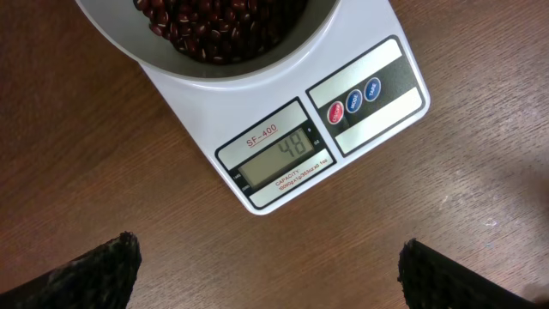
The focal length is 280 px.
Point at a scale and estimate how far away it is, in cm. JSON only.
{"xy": [377, 129], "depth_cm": 19.6}
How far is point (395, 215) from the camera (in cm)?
22.7
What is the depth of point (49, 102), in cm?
20.1
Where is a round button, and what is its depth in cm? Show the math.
Pixel: (353, 96)
Edge pixels: (354, 90), (354, 112)
Size in pixels = 112 - 90 = 22 px
Physical size: about 1.5 cm
Distance from the camera = focal length * physical size / size in pixels = 280 * 1.5 / 22 = 19.1 cm
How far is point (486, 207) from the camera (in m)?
0.228
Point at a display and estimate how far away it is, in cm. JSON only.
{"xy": [283, 161], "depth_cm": 19.7}
